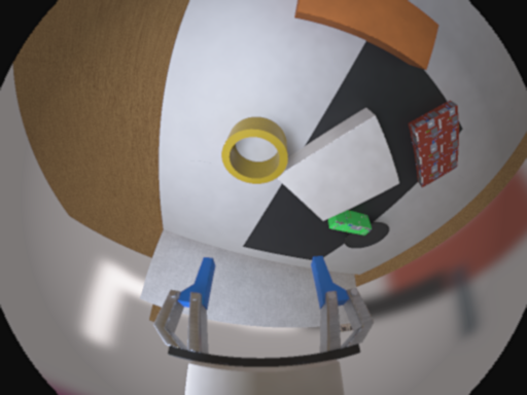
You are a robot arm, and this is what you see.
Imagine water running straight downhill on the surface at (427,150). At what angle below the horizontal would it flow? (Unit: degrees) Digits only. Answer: 0
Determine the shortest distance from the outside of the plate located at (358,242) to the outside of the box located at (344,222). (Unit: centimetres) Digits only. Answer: 0.9
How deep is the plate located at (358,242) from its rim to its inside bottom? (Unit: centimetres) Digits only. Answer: 1.1
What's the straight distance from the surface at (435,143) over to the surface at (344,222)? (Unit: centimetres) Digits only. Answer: 26.8
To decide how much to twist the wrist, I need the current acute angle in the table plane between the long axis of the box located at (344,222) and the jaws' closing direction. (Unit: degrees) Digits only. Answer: 16
